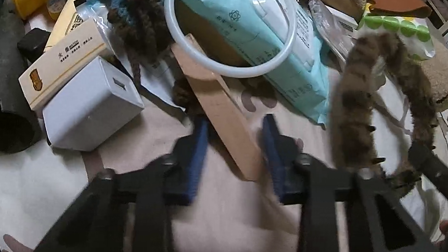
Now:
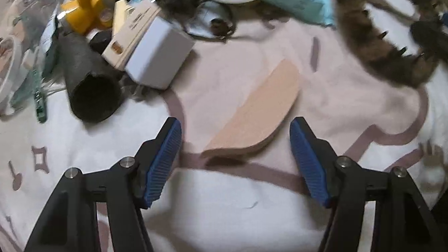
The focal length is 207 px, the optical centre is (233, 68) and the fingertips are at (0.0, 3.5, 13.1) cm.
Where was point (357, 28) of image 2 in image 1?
[353, 144]
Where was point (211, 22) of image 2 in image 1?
[175, 83]
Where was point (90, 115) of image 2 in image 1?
out of view
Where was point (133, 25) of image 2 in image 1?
[63, 55]
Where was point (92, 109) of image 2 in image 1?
[1, 138]
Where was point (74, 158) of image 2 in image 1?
out of view
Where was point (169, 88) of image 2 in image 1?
[95, 151]
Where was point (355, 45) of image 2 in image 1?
[342, 160]
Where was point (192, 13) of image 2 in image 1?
[154, 57]
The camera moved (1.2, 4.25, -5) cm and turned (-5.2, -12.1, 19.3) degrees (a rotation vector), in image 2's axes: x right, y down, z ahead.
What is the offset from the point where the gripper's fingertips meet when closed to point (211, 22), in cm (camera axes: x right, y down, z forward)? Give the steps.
In image 1: (175, 83)
Lens distortion: small
Without the rotation = (175, 83) rotated by (5.2, 12.1, -19.3) degrees = (224, 75)
Disparity in y = 75 − 22 = 53 px
Pixels from centre = 75 − 68 = 7 px
Depth = (focal length × move down − pixels from centre × move ahead) / disparity = (207 × 4.25 − 7 × (-5)) / 53 = (879.75 − (-35)) / 53 = 914.75 / 53 = 17.3 cm
Right of the camera ≈ -2.0 cm
Down from the camera ≈ -3.9 cm
From the fingertips = (right, down, depth) − fingertips = (-2.0, -3.9, 17.3) − (0.0, 3.5, 13.1) = (-2.0, -7.4, 4.2) cm
Between the fingers? no
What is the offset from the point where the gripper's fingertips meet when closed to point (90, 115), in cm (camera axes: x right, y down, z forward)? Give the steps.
In image 1: out of view, so can't triangulate
Estimated depth ≈ 13.4 cm
Right of the camera ≈ -11.5 cm
Down from the camera ≈ 3.7 cm
From the fingertips = (right, down, depth) − fingertips = (-11.5, 3.7, 13.4) − (0.0, 3.5, 13.1) = (-11.5, 0.2, 0.3) cm
Between the fingers? no
